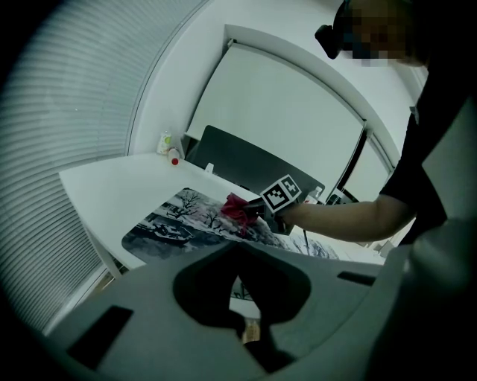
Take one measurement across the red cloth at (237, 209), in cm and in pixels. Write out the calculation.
Real size ≈ 12.0 cm
Edges: (227, 198), (250, 224)
Size in pixels = sqrt((250 - 227)^2 + (224 - 198)^2) = 35 px
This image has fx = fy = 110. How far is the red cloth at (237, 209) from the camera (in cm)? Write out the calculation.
Distance from the camera = focal length * real size / size in pixels = 110 * 12.0 / 35 = 37.7 cm
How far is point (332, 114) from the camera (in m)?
0.614
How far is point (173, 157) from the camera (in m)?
0.519
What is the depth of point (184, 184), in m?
0.427
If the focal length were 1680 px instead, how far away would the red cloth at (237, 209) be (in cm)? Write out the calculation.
Distance from the camera = focal length * real size / size in pixels = 1680 * 12.0 / 35 = 576.0 cm
